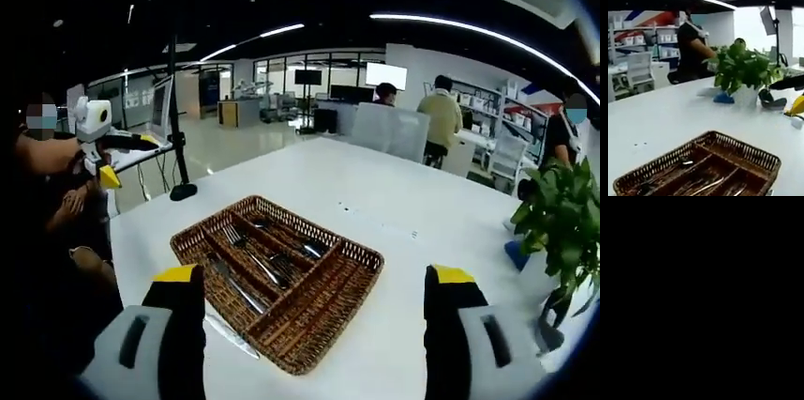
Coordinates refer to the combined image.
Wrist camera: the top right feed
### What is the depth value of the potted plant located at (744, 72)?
31.4in

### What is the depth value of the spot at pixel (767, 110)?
34.7in

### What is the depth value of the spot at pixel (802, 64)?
149.5in

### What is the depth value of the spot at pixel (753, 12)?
205.0in

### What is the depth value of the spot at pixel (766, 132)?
25.9in

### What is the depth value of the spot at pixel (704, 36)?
65.7in

